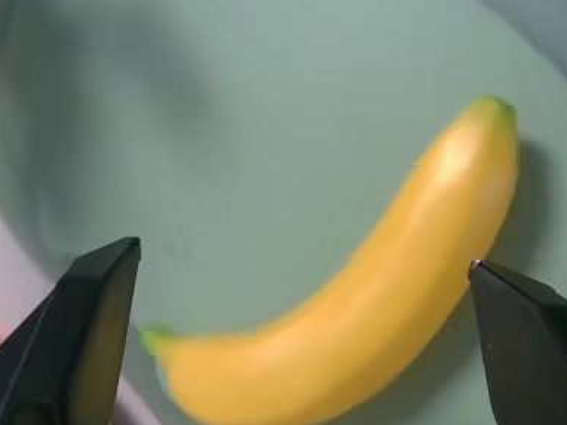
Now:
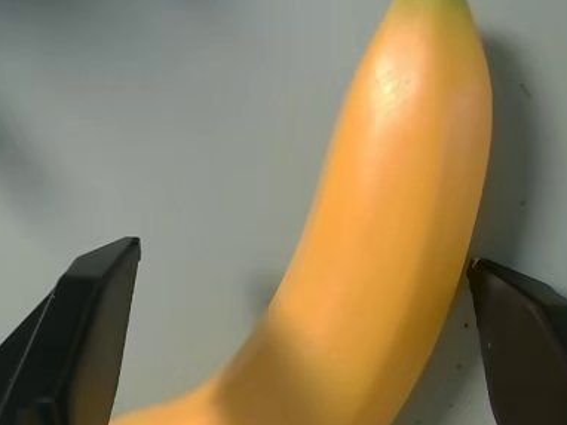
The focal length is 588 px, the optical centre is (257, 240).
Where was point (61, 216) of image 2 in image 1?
[204, 194]
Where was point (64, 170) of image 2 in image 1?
[215, 163]
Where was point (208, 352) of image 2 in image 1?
[281, 313]
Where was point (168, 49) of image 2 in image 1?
[309, 100]
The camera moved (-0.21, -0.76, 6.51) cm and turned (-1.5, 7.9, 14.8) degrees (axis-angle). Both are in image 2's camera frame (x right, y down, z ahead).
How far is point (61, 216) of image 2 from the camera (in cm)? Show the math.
Same point in image 1: (204, 194)
Lens distortion: small
Without the rotation = (204, 194) rotated by (1.5, -7.9, -14.8) degrees = (109, 203)
Parallax in x = 109 - 61 = 48 px
Pixels from centre = 109 - 257 = -148 px
Depth = (focal length · move right - pixels from centre · move ahead) / parallax = (588 · (-0.21) - (-148) · 6.51) / 48 = (-123.48 - (-963.48)) / 48 = 840 / 48 = 17.5 cm
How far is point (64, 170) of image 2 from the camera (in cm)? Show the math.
Same point in image 1: (215, 163)
Lens distortion: small
Without the rotation = (215, 163) rotated by (1.5, -7.9, -14.8) degrees = (112, 170)
Parallax in x = 112 - 64 = 48 px
Pixels from centre = 112 - 257 = -145 px
Depth = (focal length · move right - pixels from centre · move ahead) / parallax = (588 · (-0.21) - (-145) · 6.51) / 48 = (-123.48 - (-943.95)) / 48 = 820.47 / 48 = 17.1 cm
